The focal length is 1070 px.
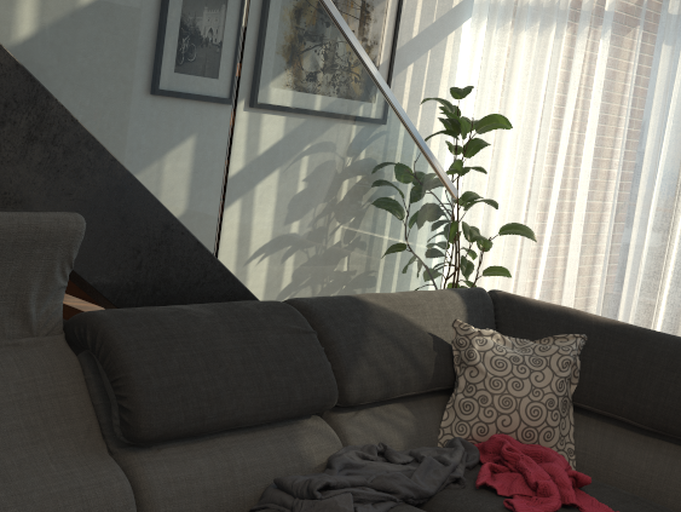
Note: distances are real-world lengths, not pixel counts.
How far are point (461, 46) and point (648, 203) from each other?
134 centimetres

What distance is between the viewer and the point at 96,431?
7.51 ft

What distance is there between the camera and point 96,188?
2508mm

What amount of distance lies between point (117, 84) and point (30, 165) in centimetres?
31

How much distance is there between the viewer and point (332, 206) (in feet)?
10.5

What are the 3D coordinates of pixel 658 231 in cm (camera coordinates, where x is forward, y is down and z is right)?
(469, -11, 140)

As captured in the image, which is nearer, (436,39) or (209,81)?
(209,81)

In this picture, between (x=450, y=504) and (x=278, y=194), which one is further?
(x=278, y=194)

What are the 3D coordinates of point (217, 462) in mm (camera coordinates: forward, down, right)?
(2402, 460, -274)

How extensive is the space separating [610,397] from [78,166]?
1590 millimetres

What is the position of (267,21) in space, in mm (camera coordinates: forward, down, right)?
(2858, -625, -193)

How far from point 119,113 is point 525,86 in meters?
2.94

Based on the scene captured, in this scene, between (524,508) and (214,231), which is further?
(214,231)

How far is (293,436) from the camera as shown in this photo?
8.58 feet

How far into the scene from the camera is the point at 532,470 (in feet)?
8.75

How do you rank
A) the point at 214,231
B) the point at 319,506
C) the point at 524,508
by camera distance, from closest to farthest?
the point at 319,506 < the point at 524,508 < the point at 214,231

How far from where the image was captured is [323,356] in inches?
107

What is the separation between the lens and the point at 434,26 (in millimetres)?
5227

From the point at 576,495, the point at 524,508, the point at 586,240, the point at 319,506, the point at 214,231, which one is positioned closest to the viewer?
the point at 319,506

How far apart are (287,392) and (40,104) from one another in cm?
87

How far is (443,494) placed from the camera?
8.54 ft

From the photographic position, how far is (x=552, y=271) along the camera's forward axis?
5026mm

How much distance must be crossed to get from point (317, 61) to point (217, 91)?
1.24ft
